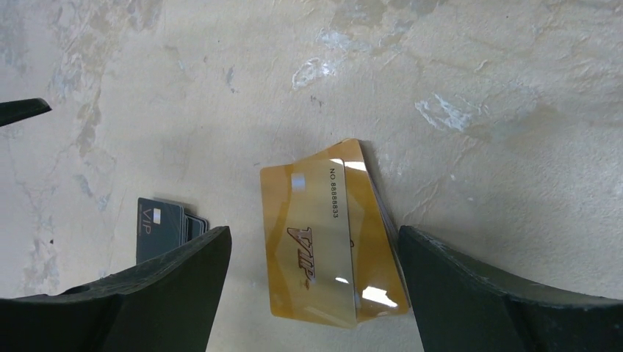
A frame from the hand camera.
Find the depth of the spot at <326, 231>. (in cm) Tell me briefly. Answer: The range from the camera to the spot at <326, 231> is 16.4cm.
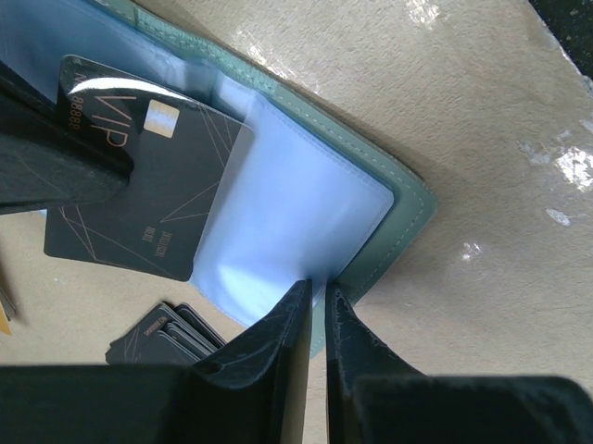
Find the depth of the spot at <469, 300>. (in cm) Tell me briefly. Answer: The range from the camera to the spot at <469, 300> is 13.0cm.
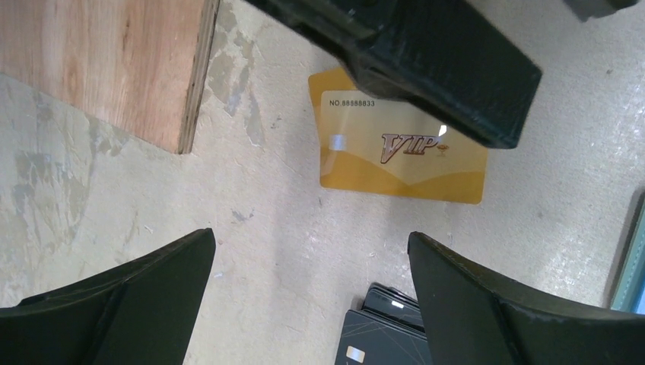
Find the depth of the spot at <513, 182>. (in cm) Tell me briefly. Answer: The range from the camera to the spot at <513, 182> is 16.1cm.
